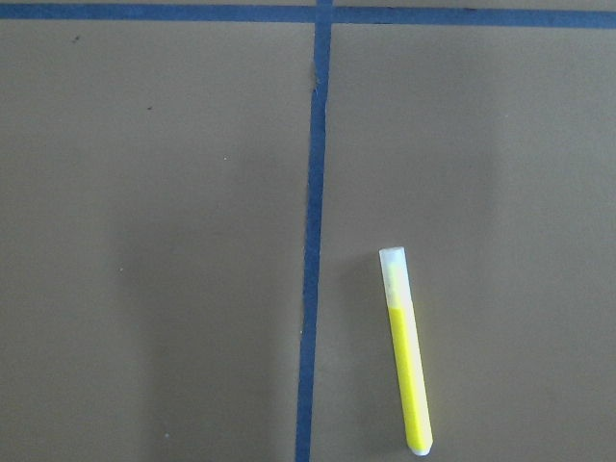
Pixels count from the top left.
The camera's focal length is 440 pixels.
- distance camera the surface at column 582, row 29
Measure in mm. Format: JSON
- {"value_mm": 267}
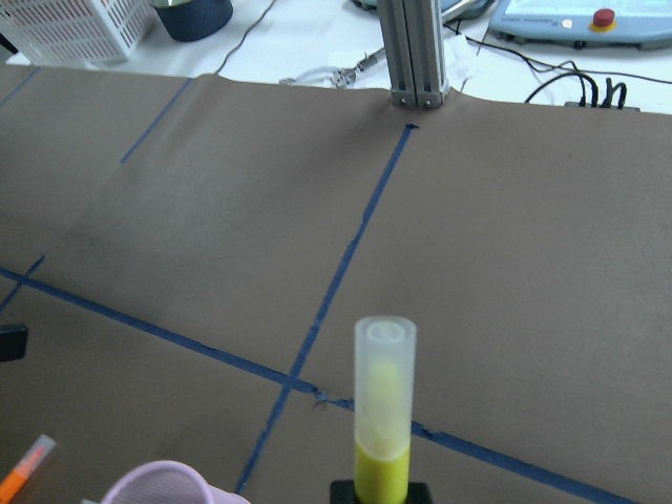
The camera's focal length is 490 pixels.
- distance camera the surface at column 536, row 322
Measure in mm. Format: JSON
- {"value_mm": 417}
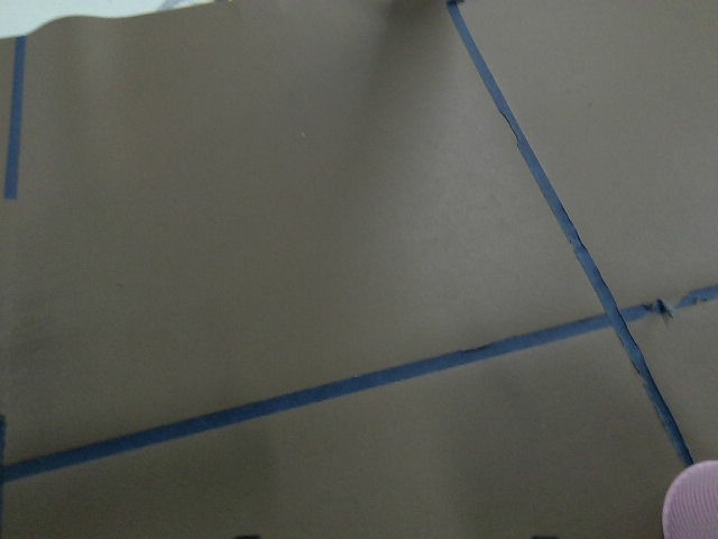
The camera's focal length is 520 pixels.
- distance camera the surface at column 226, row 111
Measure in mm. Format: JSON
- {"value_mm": 435}
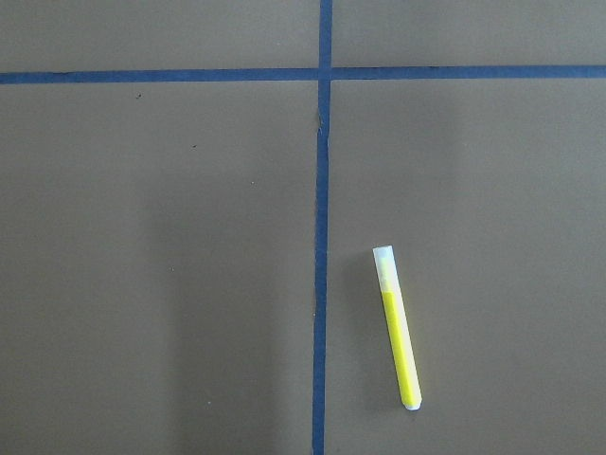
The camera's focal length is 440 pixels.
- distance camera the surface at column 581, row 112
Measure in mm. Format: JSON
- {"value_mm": 349}
